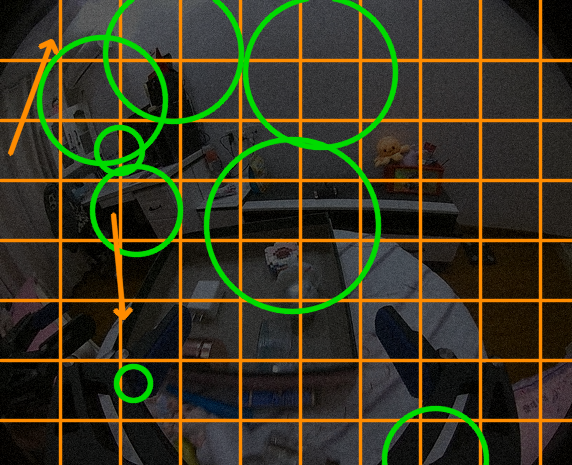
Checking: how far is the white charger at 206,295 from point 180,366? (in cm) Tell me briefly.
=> Somewhere around 11.8cm.
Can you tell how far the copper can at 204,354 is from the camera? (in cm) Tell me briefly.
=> Depth: 19.0cm.
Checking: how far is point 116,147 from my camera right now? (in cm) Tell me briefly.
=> 156.4cm.
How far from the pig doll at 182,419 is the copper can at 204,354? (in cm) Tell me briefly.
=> Best guess: 7.5cm.
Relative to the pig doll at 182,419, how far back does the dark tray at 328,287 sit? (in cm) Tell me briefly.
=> 14.0cm more distance.
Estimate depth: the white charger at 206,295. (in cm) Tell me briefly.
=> Roughly 28.2cm from the viewpoint.
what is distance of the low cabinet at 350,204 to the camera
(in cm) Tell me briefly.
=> Around 101.9cm.
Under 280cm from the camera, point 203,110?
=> yes
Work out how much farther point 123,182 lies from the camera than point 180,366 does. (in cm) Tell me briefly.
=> by 110.4cm
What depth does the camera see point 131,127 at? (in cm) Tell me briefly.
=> Looks like 120.6cm.
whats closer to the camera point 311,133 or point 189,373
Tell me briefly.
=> It's point 189,373.
